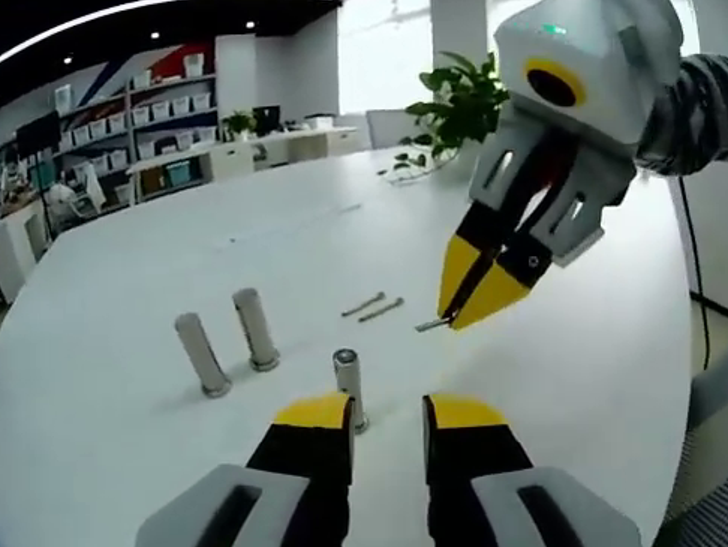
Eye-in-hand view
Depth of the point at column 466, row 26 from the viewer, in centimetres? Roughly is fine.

206 centimetres

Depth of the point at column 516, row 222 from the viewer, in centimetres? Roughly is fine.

16 centimetres

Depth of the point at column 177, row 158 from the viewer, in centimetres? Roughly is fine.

272 centimetres

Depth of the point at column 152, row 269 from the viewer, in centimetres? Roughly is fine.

40 centimetres

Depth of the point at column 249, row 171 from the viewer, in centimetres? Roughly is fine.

264 centimetres

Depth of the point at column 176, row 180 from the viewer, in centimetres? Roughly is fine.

377 centimetres

